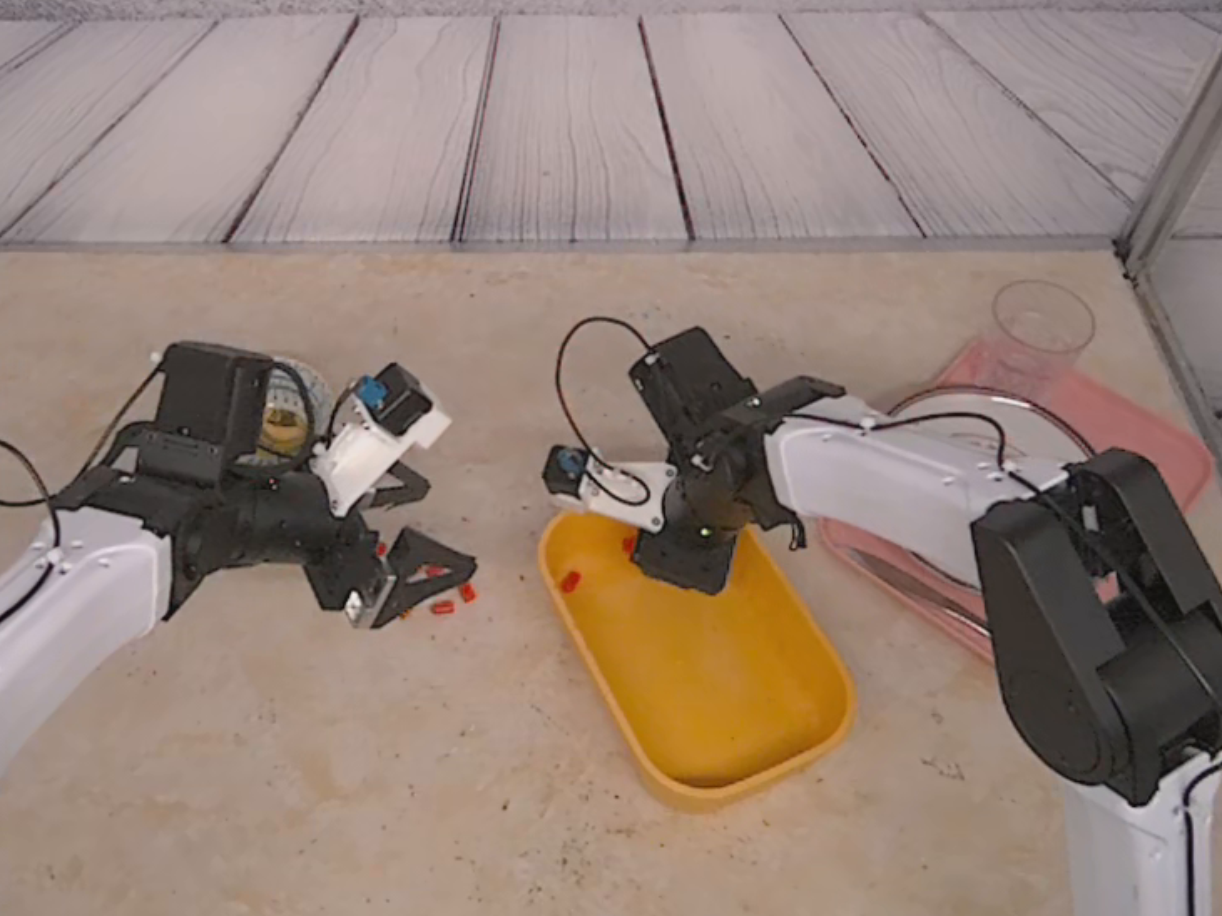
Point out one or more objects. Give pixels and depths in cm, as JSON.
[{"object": "clear plastic cup", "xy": [1042, 336], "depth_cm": 110.4}]
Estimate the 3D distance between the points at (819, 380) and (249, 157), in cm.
63.1
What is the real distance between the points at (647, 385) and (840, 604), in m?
0.276
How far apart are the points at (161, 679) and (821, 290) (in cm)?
69.5
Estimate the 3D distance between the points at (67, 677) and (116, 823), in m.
0.382
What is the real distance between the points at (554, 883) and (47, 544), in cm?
45.4
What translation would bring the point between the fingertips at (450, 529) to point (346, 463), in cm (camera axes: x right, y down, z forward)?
-6.2, -5.1, -7.7
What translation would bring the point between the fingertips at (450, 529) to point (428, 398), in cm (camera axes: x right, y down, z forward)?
-1.2, -9.1, -7.9
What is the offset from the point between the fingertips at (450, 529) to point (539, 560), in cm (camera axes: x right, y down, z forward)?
6.4, 3.9, 9.9
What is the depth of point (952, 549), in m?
0.606
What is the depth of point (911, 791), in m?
0.889
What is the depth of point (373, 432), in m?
0.749
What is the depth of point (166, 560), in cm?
62.8
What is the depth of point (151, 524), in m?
0.628
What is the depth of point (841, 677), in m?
0.881
